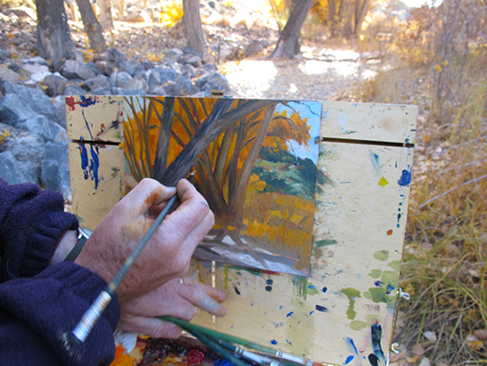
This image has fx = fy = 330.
Work out how far the oil painting on canvas seen at (235, 171) is from the camera's viewpoint. A rough figure will do.
41 cm.
How wide should I open the fingers to get around the oil painting on canvas seen at (235, 171)? A rough figure will do.
28 cm.
